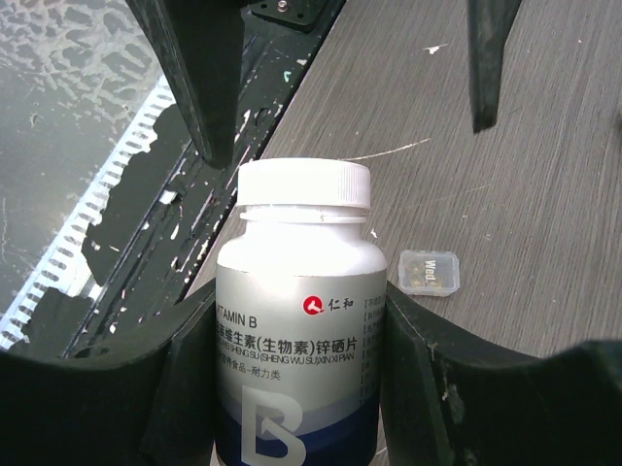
1. Depth reading at the point at <230, 329>? (in m) Number only.
0.099
2. i need the depth for the point at <333, 252>
(in m) Number only.
0.095
3. What's the camera depth reading for the point at <247, 433>? (in m) Number only.
0.098
4. I'd like the distance from the camera to the point at <578, 359>. (in m) Number only.
0.036
5. Guess how far the point at <526, 276> is from the lens. (in m) Number only.
0.276
6. Which has the larger depth value, the point at <121, 448> or the point at <163, 101>?
point at <163, 101>
